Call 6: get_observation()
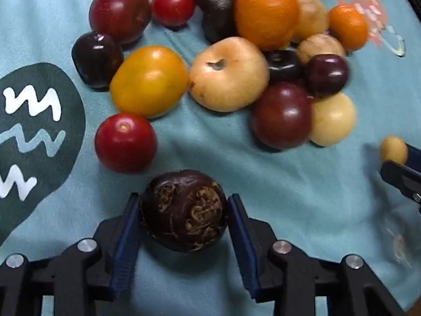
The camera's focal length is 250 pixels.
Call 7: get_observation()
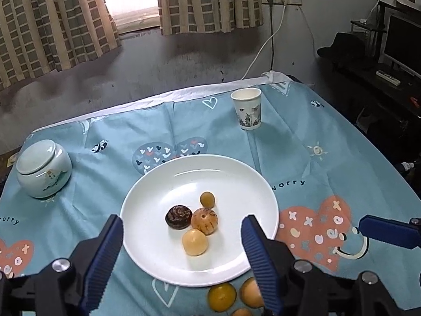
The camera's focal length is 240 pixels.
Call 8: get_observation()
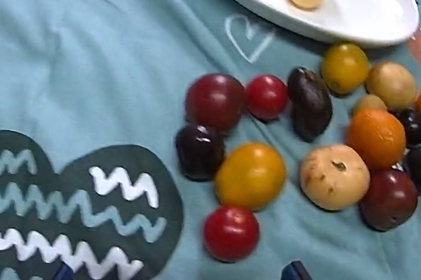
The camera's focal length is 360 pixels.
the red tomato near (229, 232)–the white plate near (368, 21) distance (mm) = 277
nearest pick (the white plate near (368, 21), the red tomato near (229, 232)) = red tomato
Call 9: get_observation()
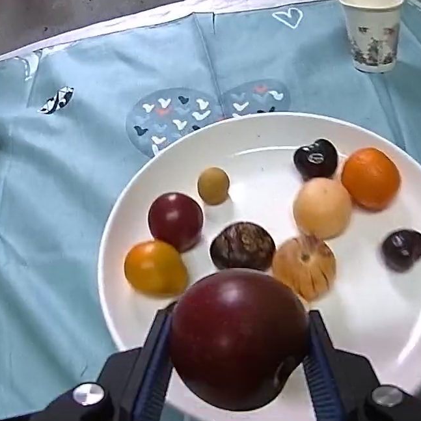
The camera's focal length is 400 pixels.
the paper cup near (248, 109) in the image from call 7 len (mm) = 97
